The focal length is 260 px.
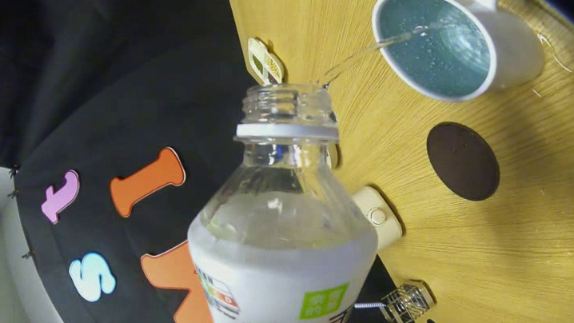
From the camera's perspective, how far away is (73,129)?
81.3 cm

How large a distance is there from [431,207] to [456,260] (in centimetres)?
9.6

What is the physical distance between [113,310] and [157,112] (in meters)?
0.78

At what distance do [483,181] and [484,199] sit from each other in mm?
25

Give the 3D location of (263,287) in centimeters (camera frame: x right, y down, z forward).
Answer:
(-0.6, 3.5, 5.7)

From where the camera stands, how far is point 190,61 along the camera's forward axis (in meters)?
0.88

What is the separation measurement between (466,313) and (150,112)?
1.04 meters

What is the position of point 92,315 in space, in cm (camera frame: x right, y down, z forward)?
(-69.3, 56.2, 56.7)

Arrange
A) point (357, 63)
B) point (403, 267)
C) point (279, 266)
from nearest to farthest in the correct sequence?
point (279, 266) < point (357, 63) < point (403, 267)

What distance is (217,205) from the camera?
75mm

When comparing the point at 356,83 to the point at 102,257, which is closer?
the point at 356,83

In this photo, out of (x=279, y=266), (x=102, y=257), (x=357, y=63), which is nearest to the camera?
(x=279, y=266)

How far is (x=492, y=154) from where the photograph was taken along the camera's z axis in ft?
0.62

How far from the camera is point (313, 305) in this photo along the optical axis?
2.36 inches

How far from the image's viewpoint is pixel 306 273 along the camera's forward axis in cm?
5.7

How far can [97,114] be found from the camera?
0.83 metres

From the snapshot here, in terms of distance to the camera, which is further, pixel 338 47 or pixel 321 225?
pixel 338 47

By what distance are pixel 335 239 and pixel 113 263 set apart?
86.4cm

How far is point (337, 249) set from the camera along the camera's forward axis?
63 millimetres

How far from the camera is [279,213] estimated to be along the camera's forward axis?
0.224ft

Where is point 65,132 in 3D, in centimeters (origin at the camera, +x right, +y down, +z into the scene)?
(-91.2, -21.5, 81.3)

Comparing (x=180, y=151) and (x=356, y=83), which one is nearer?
(x=356, y=83)

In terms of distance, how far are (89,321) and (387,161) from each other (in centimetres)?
106.6
